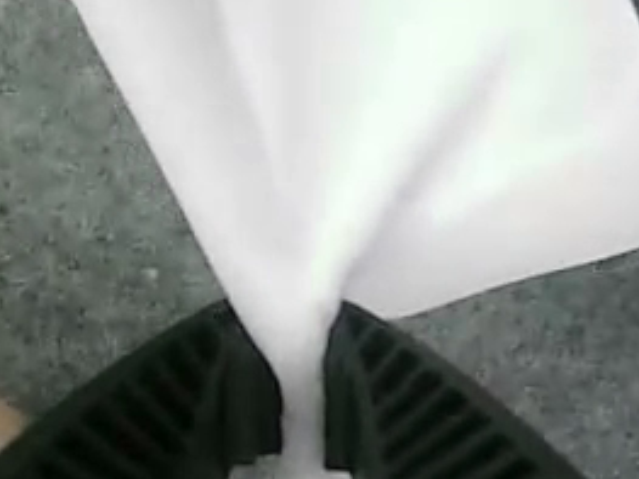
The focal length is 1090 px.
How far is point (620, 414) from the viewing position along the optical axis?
0.259 metres

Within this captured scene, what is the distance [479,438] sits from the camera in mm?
108

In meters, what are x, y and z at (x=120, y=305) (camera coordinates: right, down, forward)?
(-0.041, 0.013, 0.233)

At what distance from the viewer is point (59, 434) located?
10.5cm

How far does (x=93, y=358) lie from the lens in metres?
0.235

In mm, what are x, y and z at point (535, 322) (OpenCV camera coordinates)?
(49, 19, 250)

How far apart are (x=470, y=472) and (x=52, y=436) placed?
3.9 cm

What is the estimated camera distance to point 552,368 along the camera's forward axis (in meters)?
0.254

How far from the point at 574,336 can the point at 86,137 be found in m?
0.118

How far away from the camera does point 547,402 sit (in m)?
0.256

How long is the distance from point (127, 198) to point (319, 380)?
102mm

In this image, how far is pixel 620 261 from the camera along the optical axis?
248mm

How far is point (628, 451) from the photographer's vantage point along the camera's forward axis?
0.861 feet

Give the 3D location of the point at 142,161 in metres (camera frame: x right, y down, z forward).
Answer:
(-0.036, -0.016, 0.226)

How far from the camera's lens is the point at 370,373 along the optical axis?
0.399 ft

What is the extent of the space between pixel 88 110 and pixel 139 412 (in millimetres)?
123
